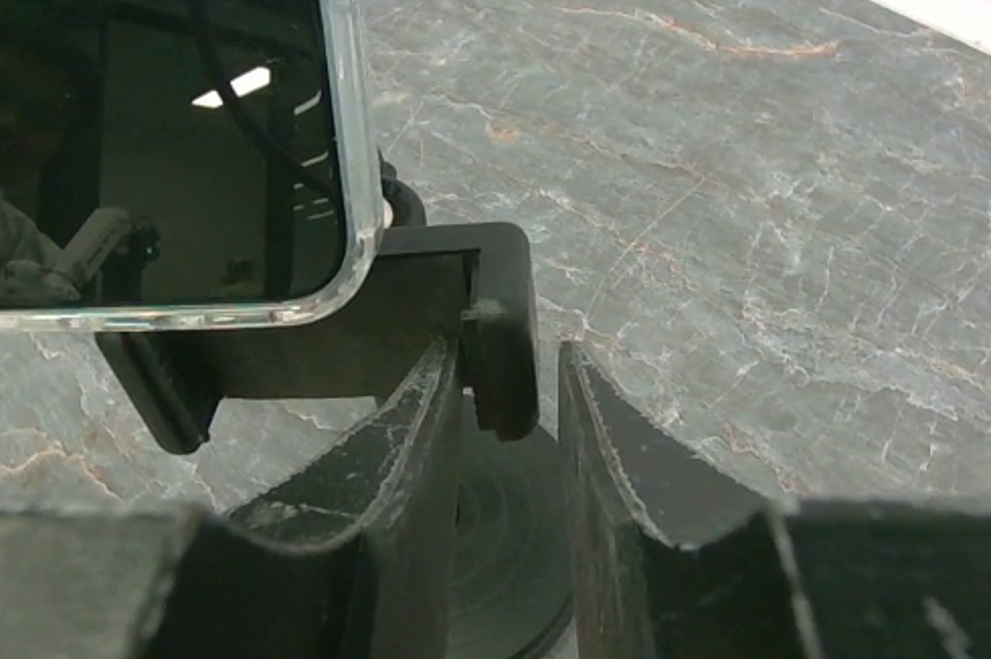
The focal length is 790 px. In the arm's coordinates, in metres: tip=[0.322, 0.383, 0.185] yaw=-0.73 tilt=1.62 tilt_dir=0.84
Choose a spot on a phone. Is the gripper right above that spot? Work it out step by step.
Phone: at (128, 134)
Going straight down, the gripper lands at: (511, 362)
Error right in the image: about -0.050 m
Error up in the image: about -0.004 m
Image right, in the arm's axes = (cos(yaw), sin(yaw)) = (cos(-0.73), sin(-0.73)) = (0.745, -0.667)
Image up, in the arm's axes = (-sin(yaw), cos(yaw)) = (0.667, 0.745)
Move = error right * image right + error up * image up = -0.050 * (0.745, -0.667) + (-0.004) * (0.667, 0.745) = (-0.040, 0.030) m
Target = tip + move = (0.322, 0.383) + (-0.040, 0.030) = (0.282, 0.413) m
Distance to move = sqrt((-0.040)^2 + 0.030^2) = 0.050 m
Lined up (within 0.02 m)? 0.050 >= 0.02, so no
